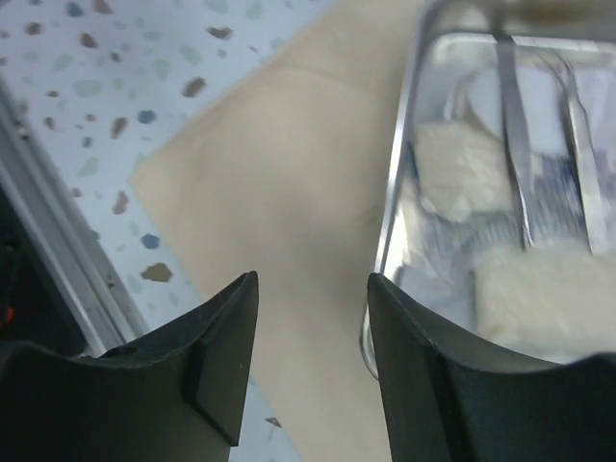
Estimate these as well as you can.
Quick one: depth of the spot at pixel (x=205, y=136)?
Its depth is about 28.7 cm.
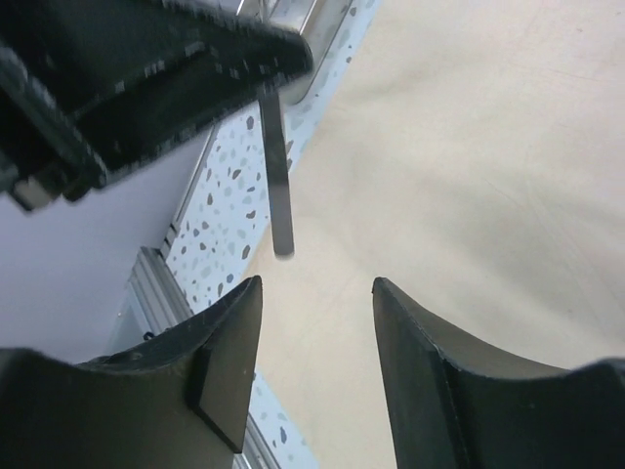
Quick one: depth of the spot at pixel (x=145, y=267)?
Its depth is about 67.7 cm.
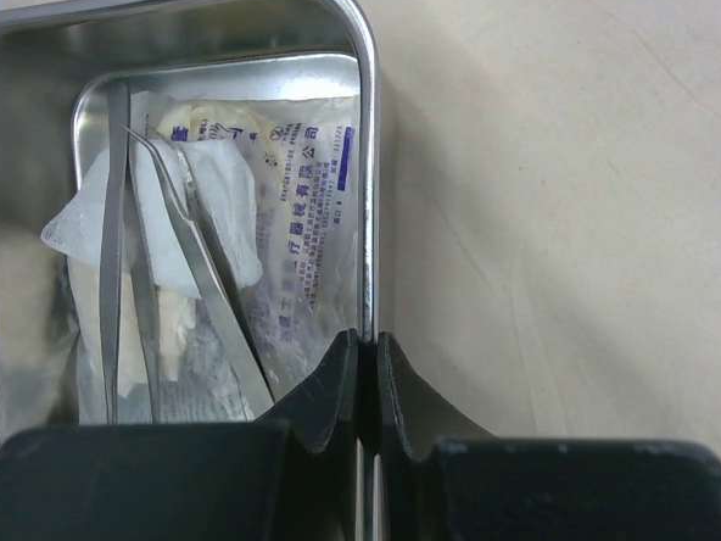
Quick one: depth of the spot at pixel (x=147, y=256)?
Its depth is about 16.7 cm.
